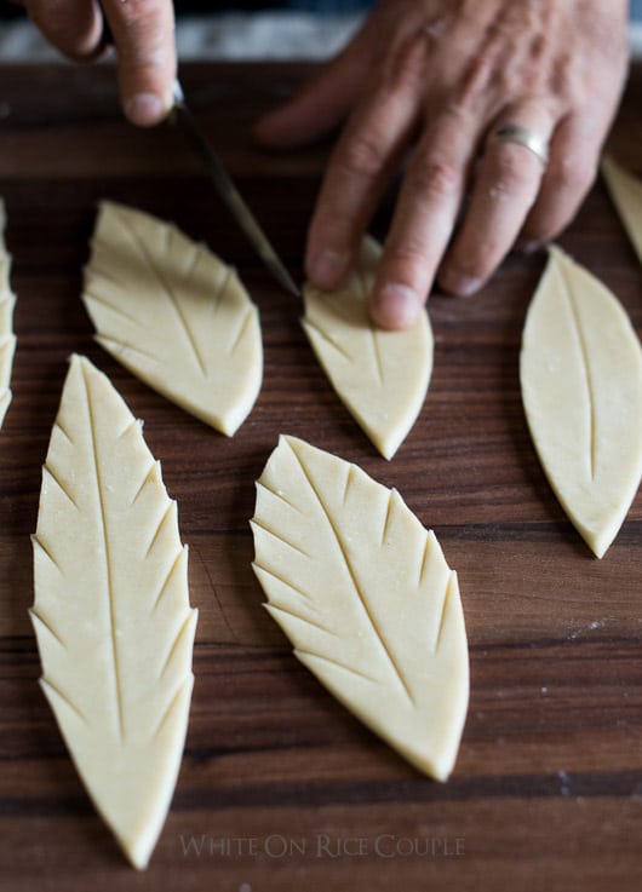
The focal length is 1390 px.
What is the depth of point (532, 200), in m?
0.500
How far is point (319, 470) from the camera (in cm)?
44.3
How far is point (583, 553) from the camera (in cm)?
43.2
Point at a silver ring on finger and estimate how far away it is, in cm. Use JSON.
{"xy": [521, 139], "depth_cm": 49.9}
